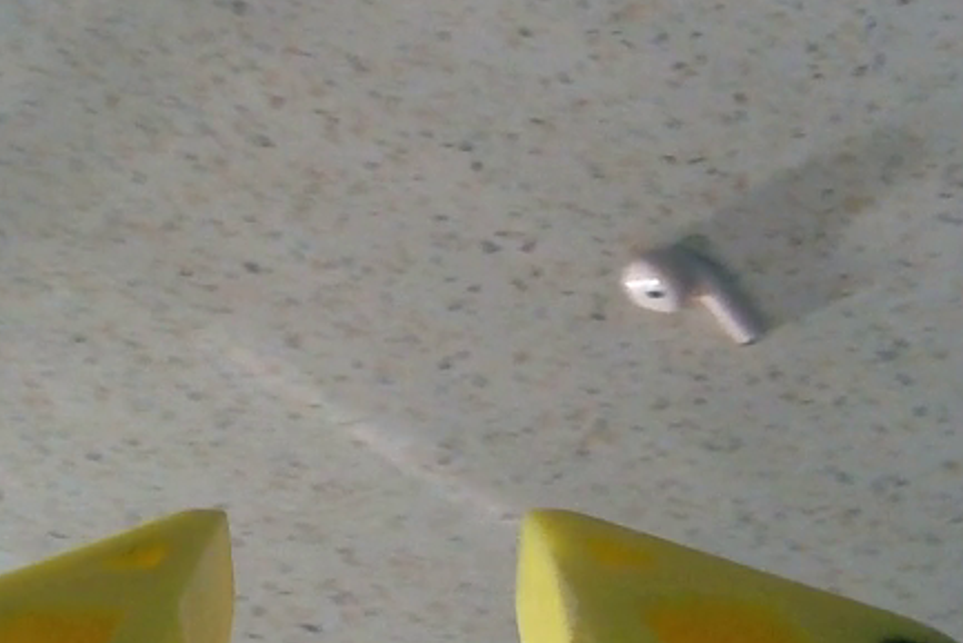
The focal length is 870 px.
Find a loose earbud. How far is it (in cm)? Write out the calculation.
Position in the image: (688, 294)
Opposite edges: (628, 262), (759, 311)
Span in pixels = sqrt((759 - 628)^2 + (311 - 262)^2) = 140 px
Real span ≈ 3.2 cm
Distance from the camera = focal length * real span / span in pixels = 870 * 3.2 / 140 = 19.9 cm
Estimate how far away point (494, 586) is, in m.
0.24
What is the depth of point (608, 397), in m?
0.22
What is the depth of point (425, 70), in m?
0.23
